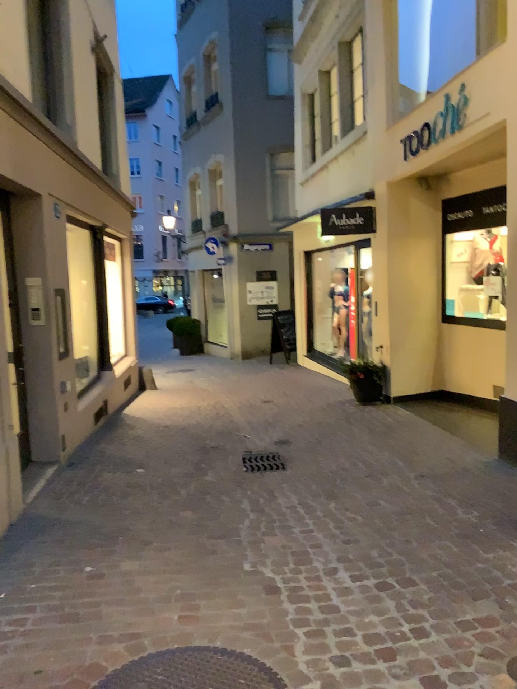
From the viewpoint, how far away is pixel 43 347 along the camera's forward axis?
4.19 metres

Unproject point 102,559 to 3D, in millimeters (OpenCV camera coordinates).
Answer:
(-838, 1205, 3090)

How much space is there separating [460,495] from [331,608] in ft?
5.51

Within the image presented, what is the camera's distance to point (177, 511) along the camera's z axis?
3.80 m

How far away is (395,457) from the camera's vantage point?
4.73m

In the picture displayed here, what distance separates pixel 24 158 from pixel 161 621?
3501mm

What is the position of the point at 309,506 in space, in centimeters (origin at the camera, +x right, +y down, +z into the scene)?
(35, 115, 388)

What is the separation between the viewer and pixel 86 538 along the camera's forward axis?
3.38 m

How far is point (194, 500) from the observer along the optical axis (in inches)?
158

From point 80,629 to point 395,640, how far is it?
4.30 ft

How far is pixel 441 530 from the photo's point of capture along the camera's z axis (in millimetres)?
3359

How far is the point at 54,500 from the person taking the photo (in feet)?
13.1

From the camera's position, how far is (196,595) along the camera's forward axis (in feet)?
8.87

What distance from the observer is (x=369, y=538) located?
3301 mm

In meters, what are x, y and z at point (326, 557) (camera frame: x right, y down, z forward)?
(0.37, 1.19, 3.09)

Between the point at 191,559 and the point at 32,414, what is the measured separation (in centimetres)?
178
